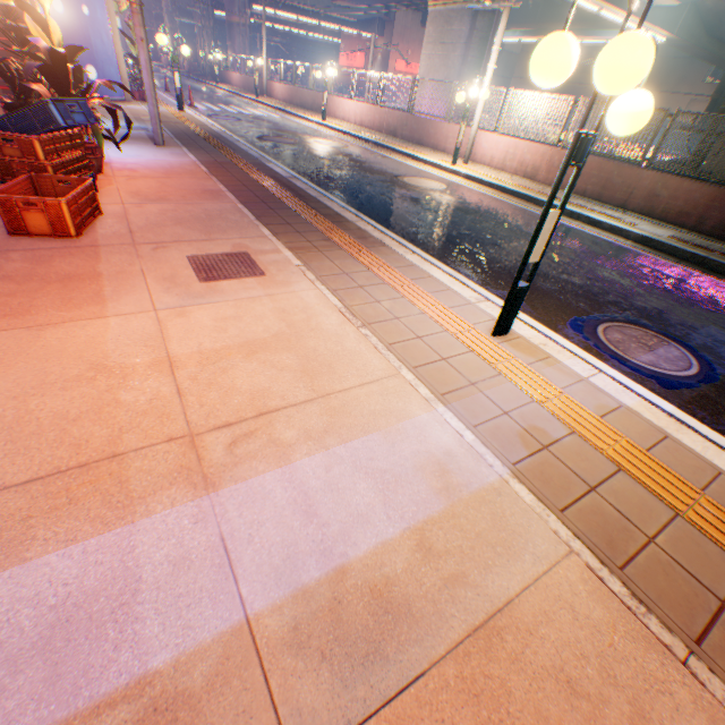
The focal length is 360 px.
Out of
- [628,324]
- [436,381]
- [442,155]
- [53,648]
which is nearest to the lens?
[53,648]

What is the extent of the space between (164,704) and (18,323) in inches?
109

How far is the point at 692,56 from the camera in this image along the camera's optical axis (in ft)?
80.7

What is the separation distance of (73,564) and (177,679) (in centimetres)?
66

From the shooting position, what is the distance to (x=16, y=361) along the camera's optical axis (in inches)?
93.3

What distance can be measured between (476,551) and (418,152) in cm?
1518

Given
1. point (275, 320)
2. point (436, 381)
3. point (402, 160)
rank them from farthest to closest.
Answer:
1. point (402, 160)
2. point (275, 320)
3. point (436, 381)

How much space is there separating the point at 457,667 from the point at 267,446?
1347mm

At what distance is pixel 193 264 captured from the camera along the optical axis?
3.83 metres

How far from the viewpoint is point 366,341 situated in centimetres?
312

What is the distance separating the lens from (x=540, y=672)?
4.69ft

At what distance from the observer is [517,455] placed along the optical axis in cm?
231

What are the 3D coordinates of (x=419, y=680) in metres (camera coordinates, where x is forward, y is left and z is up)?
(1.36, -0.21, -1.19)

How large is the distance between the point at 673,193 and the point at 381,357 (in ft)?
33.6

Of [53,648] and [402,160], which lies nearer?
[53,648]

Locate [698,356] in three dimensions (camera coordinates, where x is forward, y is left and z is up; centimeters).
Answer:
(420, -389, 7)

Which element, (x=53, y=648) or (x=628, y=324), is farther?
(x=628, y=324)

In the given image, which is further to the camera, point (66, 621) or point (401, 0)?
point (401, 0)

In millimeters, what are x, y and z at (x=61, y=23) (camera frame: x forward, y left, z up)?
(10953, 9088, 10251)

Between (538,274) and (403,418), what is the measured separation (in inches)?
173

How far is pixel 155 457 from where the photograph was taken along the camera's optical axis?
1.95 m

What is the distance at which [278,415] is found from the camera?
2.31m

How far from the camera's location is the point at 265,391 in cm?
247
